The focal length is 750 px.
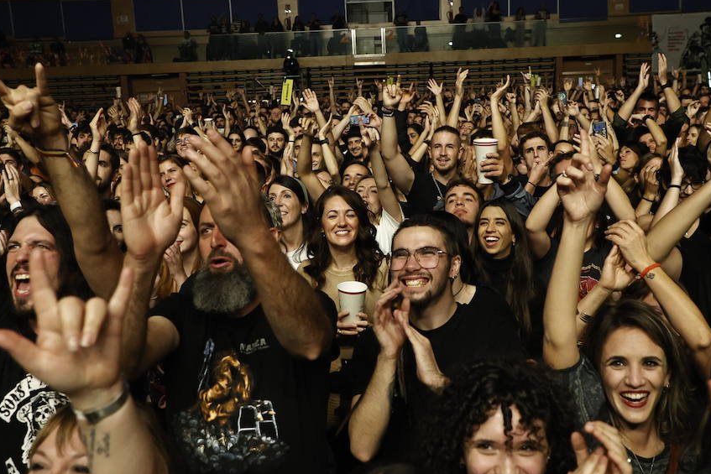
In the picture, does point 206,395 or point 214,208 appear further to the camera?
point 206,395

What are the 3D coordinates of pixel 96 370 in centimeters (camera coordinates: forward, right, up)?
(147, -49, -26)

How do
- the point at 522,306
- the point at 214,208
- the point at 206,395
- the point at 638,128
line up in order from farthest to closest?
the point at 638,128, the point at 522,306, the point at 206,395, the point at 214,208

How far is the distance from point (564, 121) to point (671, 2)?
60.1 ft

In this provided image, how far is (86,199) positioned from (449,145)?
11.7 ft

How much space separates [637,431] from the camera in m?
2.46

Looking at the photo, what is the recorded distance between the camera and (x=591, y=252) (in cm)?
416

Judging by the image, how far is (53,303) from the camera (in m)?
1.47

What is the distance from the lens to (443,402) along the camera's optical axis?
231cm

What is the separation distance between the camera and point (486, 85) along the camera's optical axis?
21.5 meters

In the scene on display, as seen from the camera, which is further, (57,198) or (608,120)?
(608,120)

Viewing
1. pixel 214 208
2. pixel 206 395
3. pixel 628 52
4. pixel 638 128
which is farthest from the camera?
pixel 628 52

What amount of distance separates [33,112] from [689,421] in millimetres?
2401

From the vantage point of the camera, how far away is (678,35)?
57.1 ft

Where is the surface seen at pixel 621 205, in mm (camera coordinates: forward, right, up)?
(4069, 1458, 174)

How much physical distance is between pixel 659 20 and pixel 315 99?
494 inches

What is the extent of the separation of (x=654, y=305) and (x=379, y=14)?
2341cm

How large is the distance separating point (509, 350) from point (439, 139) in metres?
3.15

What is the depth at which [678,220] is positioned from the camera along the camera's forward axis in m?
3.28

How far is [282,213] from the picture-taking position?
4437 mm

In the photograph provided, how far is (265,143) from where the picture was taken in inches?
359

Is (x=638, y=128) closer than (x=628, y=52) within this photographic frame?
Yes

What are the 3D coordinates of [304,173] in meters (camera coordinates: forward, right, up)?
(5.99, -0.40, 0.50)
